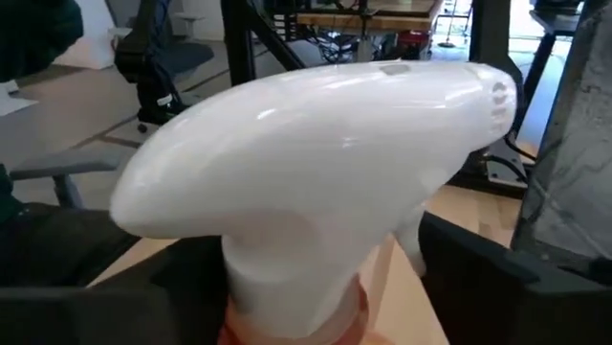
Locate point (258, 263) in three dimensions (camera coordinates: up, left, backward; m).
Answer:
(-0.021, 0.011, -0.072)

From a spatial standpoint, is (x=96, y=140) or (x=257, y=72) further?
(x=96, y=140)

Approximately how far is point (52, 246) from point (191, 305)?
2.006 ft

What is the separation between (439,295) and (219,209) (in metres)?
0.066

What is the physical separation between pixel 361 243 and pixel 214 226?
0.033 m

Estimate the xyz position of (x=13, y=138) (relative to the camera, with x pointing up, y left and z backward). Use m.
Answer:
(0.233, 1.981, -2.102)

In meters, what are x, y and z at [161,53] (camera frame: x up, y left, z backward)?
(0.238, 0.286, -0.616)

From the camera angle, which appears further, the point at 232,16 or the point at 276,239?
the point at 232,16

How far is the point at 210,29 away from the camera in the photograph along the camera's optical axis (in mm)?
3128

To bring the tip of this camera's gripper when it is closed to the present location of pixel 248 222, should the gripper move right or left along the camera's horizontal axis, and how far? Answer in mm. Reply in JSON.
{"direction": "left", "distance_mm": 22}

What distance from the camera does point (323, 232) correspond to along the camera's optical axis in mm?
67

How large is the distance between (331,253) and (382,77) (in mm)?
39

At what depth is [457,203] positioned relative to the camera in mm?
433

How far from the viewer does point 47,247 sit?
0.517m

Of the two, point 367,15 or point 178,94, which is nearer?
point 178,94

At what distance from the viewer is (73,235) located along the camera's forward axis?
1.768ft

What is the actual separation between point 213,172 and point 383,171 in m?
0.033

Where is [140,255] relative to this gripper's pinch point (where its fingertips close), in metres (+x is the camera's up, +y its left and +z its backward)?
(-0.078, 0.204, -0.254)

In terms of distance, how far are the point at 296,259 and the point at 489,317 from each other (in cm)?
4.4

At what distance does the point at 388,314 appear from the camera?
0.298 metres

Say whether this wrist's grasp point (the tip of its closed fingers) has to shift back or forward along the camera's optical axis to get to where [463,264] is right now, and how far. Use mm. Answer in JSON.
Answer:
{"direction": "back", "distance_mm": 34}

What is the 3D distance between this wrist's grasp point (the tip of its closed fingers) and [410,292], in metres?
0.253

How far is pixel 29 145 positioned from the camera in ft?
6.639

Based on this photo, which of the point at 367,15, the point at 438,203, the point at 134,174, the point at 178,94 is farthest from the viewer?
the point at 367,15

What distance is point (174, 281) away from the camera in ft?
0.201

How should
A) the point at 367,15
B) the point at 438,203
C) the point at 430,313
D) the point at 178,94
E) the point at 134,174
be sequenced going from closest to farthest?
the point at 134,174
the point at 430,313
the point at 438,203
the point at 178,94
the point at 367,15

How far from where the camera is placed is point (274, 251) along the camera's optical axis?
0.228 ft
